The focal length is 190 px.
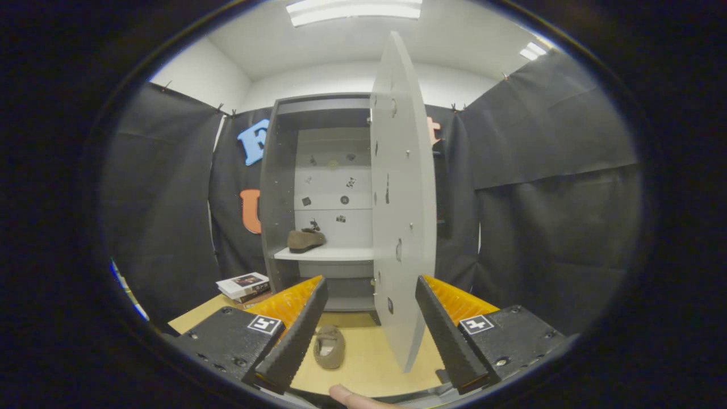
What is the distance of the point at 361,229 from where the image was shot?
72.6 cm

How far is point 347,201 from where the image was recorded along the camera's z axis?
0.722 meters

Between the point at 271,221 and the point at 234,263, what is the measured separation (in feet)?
2.384

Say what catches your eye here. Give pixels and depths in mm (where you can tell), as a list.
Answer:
- grey shoe cabinet [284,170]: 568 mm
- white shelf [327,254]
- wooden table [368,363]

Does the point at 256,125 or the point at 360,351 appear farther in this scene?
the point at 256,125

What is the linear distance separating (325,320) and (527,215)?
3.763 feet

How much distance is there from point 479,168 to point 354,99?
1.001 m

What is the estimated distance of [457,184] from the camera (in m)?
1.078

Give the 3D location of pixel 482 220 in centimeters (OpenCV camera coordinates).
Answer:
(75.7, 6.7, 108.1)

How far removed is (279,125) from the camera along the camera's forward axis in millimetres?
484

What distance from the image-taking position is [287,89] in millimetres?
1435

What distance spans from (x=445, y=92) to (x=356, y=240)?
171.8 cm

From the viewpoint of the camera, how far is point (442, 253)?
42.11 inches

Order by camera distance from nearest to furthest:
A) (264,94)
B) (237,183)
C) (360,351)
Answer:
(360,351)
(237,183)
(264,94)

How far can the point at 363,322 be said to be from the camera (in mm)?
552

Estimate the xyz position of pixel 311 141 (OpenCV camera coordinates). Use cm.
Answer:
(-24.2, -34.1, 70.5)

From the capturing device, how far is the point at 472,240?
3.515 ft

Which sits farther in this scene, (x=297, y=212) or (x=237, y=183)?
(x=237, y=183)
